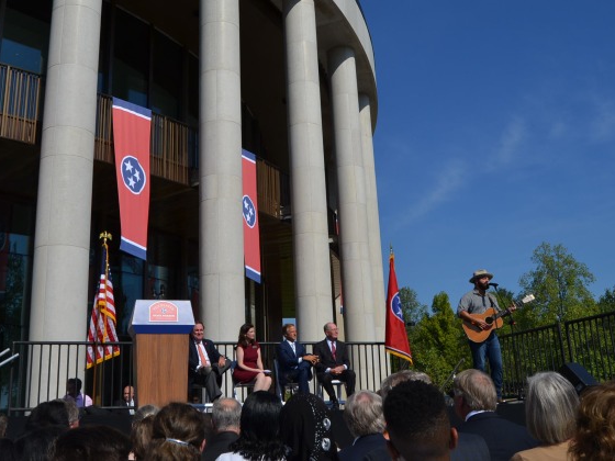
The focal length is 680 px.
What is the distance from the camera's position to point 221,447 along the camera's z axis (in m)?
4.71

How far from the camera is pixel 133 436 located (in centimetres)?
439

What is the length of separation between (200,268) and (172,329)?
4.04 meters

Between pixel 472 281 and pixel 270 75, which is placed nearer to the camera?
pixel 472 281

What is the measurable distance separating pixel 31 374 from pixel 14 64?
936 cm

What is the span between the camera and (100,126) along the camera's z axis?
1628cm

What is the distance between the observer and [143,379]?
10.1m

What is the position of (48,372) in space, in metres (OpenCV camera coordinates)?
(-4.07, 2.24, 10.81)

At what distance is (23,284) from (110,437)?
16.0 m

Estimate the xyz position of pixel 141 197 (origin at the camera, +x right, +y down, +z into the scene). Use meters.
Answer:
(-3.55, -0.72, 14.58)

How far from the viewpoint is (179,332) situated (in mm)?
10584

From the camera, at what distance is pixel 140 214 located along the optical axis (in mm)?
14356

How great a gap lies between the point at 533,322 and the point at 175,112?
33.4 metres

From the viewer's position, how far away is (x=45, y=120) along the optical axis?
1292 cm

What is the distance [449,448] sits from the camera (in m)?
2.45

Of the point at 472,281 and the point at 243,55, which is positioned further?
the point at 243,55

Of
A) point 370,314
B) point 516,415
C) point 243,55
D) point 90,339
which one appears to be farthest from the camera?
point 243,55

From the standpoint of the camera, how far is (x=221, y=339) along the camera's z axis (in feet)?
44.8

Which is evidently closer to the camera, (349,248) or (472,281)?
(472,281)

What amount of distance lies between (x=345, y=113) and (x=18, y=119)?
9830 mm

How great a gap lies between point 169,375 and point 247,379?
1649 mm

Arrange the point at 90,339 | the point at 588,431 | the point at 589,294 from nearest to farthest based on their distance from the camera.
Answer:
1. the point at 588,431
2. the point at 90,339
3. the point at 589,294

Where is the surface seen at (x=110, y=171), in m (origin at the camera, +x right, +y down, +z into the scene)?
(-4.85, -1.45, 16.84)
